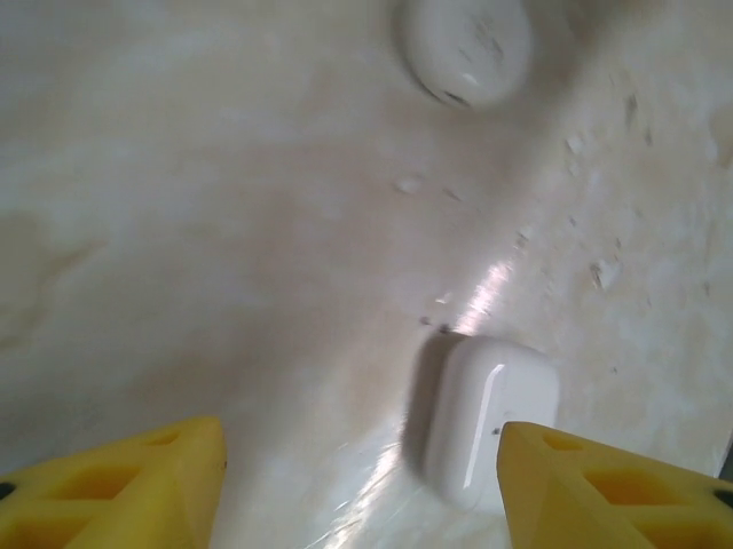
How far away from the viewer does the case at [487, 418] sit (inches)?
About 5.8 in
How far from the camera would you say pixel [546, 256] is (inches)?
About 7.3 in
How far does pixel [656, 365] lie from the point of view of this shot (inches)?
About 7.8 in
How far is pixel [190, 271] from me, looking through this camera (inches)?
About 5.7 in
